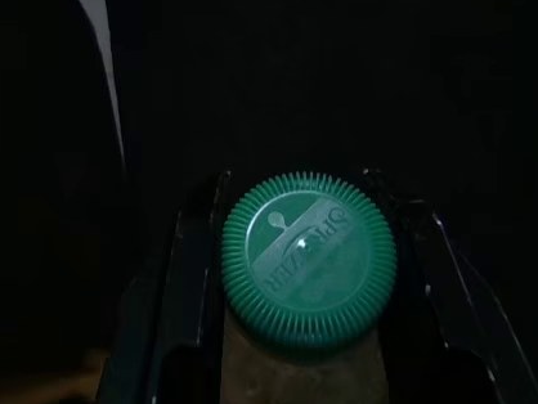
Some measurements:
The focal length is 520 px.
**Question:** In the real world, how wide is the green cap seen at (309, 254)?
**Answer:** About 0.026 meters.

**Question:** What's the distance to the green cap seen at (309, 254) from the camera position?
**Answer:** 0.078 meters or so.

